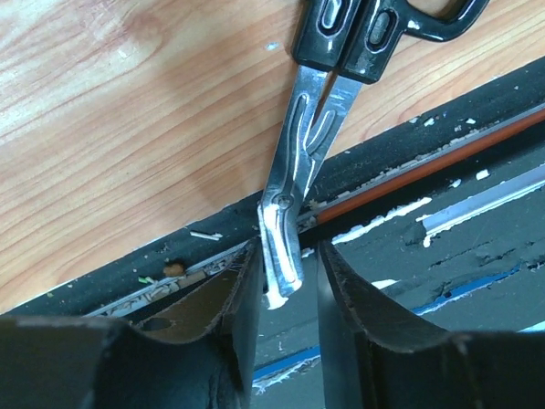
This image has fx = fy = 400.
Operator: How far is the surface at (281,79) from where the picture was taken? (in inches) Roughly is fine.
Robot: 4 in.
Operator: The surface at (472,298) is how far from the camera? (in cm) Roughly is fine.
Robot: 18 cm.
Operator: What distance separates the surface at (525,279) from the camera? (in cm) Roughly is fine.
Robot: 18 cm.
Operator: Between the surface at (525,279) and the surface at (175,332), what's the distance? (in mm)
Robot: 172 mm.
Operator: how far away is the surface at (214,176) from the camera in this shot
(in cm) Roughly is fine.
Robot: 12 cm.
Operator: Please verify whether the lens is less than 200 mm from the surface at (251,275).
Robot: Yes.
